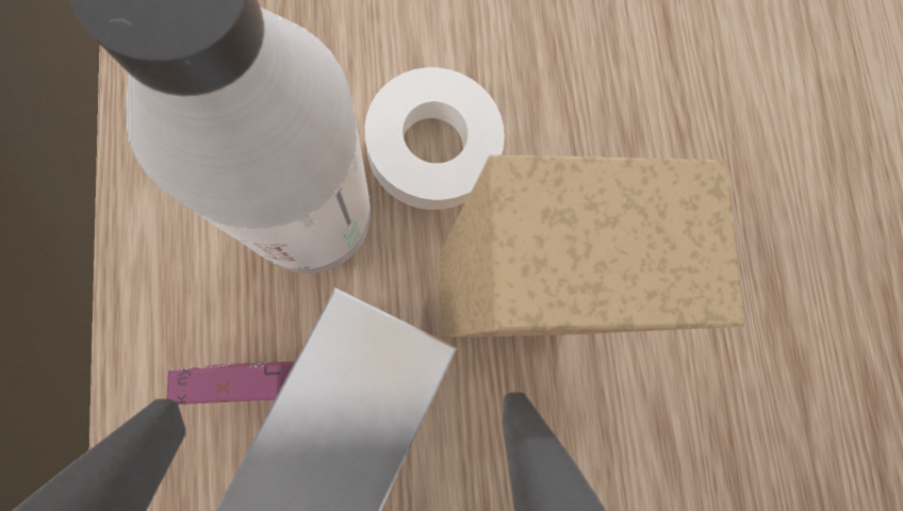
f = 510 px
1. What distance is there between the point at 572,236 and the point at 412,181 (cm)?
13
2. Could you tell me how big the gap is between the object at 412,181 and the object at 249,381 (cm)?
9
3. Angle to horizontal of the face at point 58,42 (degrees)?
90
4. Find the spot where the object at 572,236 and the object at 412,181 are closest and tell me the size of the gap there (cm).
2
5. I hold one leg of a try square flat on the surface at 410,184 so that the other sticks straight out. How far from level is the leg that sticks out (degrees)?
90
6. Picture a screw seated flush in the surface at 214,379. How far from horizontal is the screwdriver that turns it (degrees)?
90
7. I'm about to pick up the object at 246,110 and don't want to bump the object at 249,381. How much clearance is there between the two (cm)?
4
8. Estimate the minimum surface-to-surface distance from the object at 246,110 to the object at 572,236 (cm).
4
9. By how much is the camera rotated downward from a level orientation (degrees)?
78
